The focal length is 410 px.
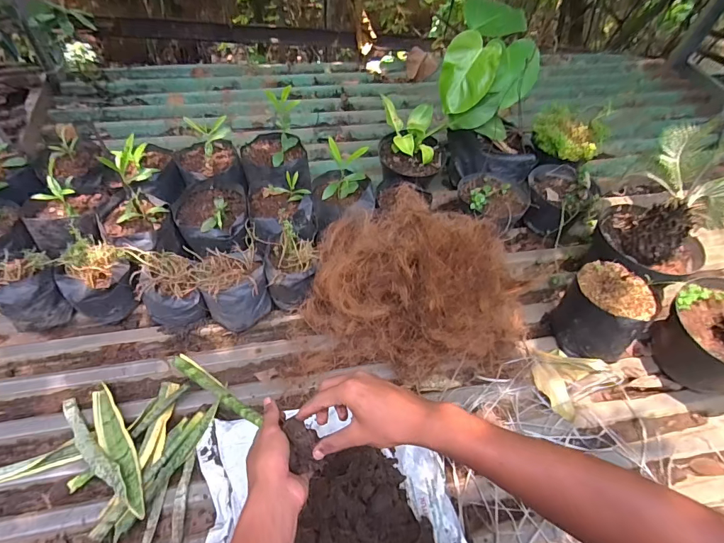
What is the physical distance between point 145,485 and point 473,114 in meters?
0.97

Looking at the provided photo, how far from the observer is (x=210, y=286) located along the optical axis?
788 millimetres

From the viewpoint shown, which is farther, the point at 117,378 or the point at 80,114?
the point at 80,114

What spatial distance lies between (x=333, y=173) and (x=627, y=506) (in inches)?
32.55

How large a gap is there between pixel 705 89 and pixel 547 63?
53.4 cm

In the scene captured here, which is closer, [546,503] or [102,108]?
[546,503]

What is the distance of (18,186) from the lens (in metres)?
0.87

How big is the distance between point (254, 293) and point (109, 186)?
44.4cm

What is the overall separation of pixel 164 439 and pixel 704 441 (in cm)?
99.4

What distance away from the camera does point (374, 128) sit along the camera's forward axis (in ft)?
4.28

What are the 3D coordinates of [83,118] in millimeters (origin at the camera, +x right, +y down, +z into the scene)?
(-820, -449, 1230)

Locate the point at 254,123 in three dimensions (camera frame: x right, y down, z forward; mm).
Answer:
(-338, -462, 1319)

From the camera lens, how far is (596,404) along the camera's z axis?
79.4 cm

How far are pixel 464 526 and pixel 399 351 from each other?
304 mm

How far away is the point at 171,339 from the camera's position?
0.84 m

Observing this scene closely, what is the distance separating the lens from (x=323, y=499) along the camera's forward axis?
0.58 meters

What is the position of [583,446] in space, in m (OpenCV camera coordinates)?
(0.411, 0.326, 0.753)

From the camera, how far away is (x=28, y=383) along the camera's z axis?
0.75 metres

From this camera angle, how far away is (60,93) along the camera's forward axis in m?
1.33

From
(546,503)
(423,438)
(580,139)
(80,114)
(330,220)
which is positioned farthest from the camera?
(80,114)

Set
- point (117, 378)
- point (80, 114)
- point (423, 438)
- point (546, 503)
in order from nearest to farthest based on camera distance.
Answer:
point (546, 503)
point (423, 438)
point (117, 378)
point (80, 114)

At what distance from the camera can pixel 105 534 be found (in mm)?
601

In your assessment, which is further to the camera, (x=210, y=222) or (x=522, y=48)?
(x=522, y=48)
